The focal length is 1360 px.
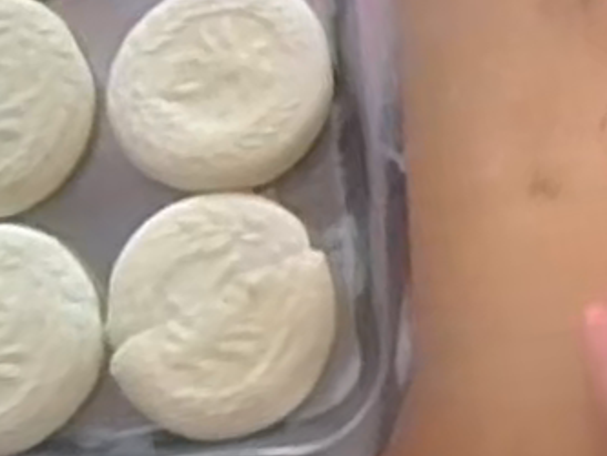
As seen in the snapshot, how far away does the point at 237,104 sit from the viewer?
414mm

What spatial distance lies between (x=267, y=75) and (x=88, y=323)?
0.306 ft

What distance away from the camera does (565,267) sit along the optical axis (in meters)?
0.42

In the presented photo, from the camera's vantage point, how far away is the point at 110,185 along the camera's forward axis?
533 millimetres

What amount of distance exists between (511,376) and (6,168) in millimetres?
170

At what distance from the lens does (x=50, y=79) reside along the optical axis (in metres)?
0.43

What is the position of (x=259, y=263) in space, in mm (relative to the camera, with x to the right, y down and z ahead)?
(-13, 10, 406)

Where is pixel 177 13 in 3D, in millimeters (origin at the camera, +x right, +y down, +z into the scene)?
(-40, -68, 428)

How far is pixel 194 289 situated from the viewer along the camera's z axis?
0.41 meters

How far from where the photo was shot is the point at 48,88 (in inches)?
17.06

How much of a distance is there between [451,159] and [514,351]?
0.07 metres

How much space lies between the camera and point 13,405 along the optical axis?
16.31 inches

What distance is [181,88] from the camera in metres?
0.42

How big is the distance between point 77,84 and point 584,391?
186 millimetres

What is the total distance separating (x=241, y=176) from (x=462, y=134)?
2.99 inches

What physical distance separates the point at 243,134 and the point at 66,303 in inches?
2.97

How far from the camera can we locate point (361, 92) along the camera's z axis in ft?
1.36

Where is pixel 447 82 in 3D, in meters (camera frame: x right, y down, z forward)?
(0.047, -0.048, 0.442)
